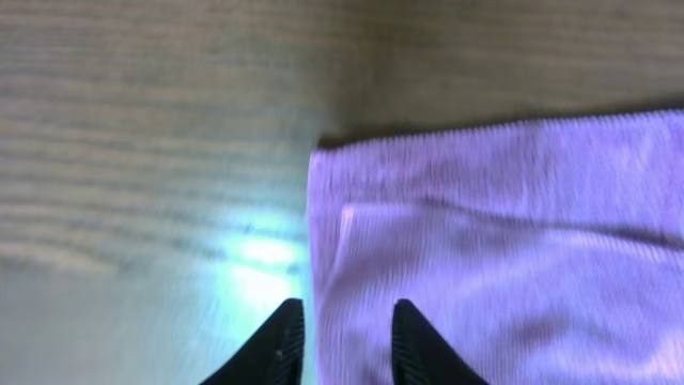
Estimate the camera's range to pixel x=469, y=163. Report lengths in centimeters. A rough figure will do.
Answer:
17 centimeters
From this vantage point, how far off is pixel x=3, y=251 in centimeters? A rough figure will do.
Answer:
18 centimeters
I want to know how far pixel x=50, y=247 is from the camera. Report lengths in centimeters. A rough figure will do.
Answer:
18 centimeters
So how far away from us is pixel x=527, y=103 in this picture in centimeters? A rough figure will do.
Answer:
16 centimeters
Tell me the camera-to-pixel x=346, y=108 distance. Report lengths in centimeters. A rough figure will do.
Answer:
16 centimeters
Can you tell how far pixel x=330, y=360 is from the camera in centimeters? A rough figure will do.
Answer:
18 centimeters
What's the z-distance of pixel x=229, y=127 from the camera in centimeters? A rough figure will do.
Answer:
16 centimeters
